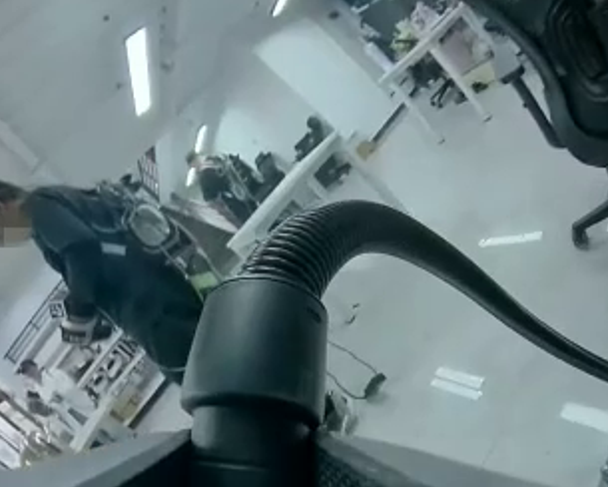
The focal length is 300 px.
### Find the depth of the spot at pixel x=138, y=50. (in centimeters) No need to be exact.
~213 cm

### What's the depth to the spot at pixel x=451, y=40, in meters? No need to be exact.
~2.62 m

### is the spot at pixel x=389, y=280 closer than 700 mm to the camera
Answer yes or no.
no

